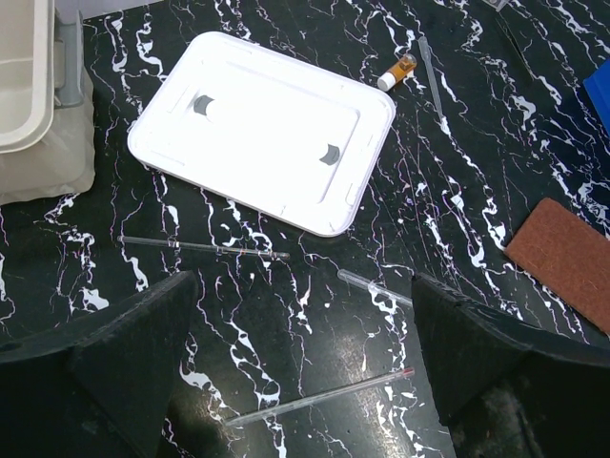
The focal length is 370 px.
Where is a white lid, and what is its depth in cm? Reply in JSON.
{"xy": [262, 129], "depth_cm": 47.9}
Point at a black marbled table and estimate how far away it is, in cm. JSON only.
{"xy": [477, 173], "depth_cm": 47.7}
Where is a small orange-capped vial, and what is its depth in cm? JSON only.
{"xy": [396, 73], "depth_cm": 51.0}
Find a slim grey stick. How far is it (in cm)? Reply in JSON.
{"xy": [431, 75], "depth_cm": 52.2}
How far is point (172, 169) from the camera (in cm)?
44.4
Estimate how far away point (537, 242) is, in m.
0.44
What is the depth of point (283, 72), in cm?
50.0
